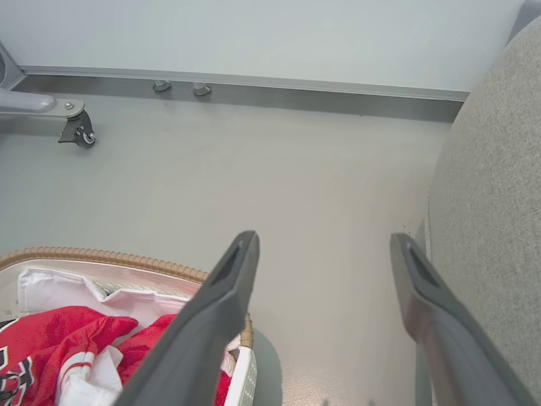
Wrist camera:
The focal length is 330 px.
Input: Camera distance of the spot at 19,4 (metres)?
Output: 0.616 m
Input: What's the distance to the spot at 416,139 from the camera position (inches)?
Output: 22.2 in
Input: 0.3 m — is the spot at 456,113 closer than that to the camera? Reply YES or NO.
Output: NO
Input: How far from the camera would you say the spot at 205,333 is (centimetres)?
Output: 7.2 cm
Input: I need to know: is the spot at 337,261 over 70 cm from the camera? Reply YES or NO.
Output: NO
